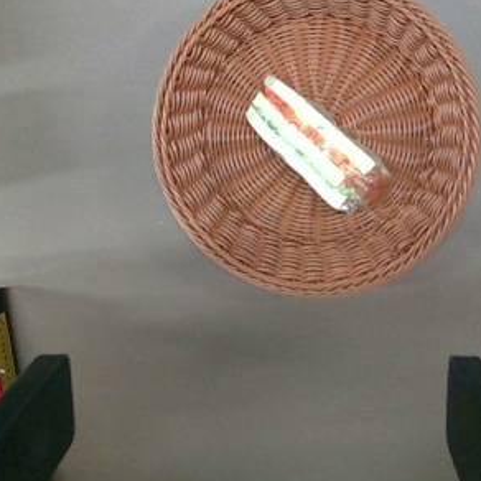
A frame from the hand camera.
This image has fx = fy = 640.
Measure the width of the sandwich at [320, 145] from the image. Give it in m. 0.052 meters
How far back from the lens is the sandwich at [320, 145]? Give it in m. 0.524 meters
